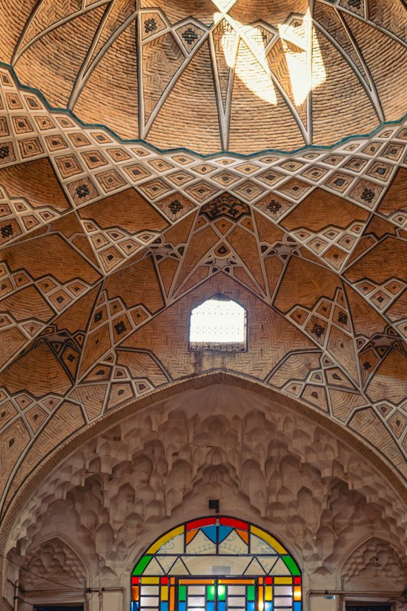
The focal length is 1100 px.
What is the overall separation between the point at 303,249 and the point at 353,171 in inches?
60.2

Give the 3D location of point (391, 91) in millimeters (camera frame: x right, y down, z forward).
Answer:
(2902, -3279, 17190)

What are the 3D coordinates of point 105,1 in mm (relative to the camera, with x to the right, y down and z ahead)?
(-1457, -4518, 16816)

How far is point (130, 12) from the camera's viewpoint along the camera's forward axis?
56.1 ft

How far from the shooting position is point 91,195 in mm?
17106

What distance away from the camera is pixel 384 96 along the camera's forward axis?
17.3 meters

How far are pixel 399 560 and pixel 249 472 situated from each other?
321cm

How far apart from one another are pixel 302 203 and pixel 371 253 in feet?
4.66

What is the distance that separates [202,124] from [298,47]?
1.92 m

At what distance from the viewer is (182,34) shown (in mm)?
17544

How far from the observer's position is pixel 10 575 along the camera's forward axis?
62.8ft

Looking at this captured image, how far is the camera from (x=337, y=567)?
786 inches

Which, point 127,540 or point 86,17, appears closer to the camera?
point 86,17

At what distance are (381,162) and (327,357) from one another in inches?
140

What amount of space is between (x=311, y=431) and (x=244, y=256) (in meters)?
3.35

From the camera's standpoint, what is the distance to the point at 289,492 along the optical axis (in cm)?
2001

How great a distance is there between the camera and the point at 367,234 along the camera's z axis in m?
17.7

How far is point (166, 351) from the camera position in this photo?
745 inches

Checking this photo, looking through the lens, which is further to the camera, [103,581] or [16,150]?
[103,581]

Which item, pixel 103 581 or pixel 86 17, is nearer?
pixel 86 17

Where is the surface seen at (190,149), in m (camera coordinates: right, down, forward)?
(-0.21, -2.46, 17.64)
